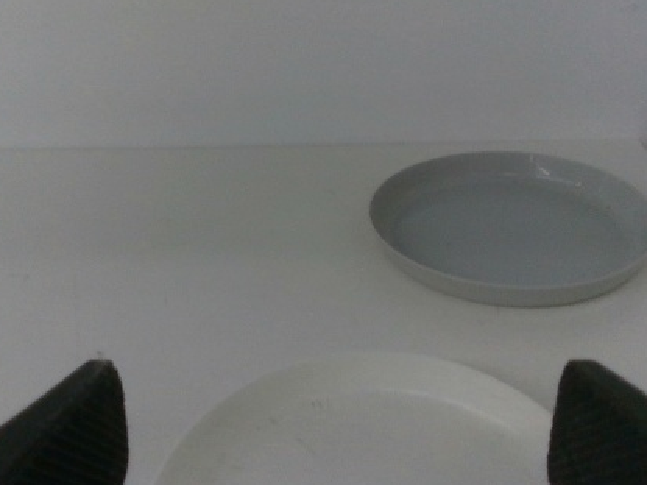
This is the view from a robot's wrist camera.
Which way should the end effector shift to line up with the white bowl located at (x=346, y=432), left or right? right
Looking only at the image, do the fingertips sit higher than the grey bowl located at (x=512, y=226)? no
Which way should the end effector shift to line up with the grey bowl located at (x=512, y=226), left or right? right
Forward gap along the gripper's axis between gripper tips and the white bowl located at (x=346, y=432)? roughly 184 mm
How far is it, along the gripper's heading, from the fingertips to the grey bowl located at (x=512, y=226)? roughly 365 mm
